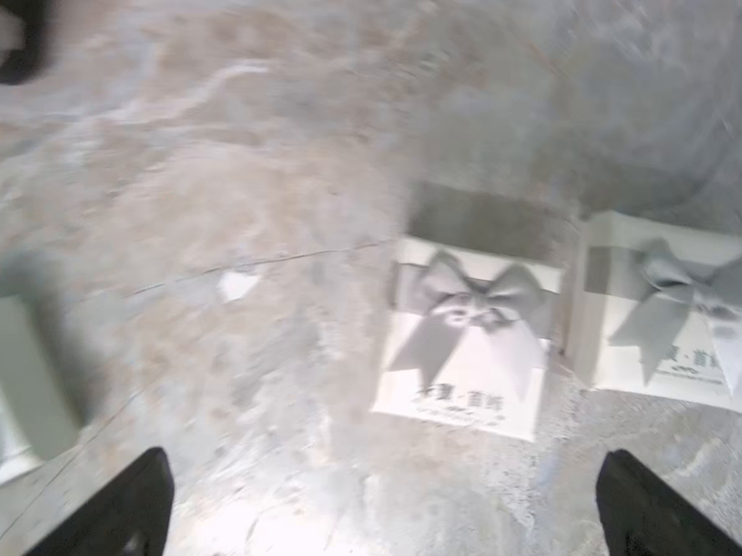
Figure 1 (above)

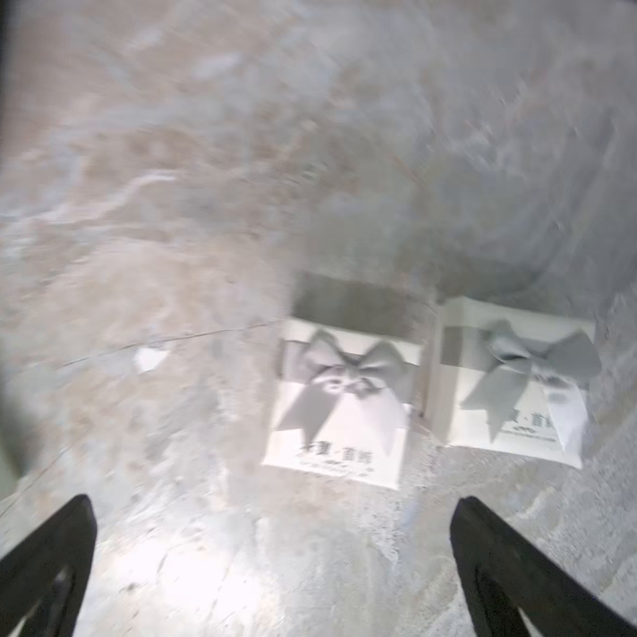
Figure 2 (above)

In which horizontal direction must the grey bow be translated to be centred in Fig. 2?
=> left
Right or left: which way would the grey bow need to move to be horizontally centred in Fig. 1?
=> left
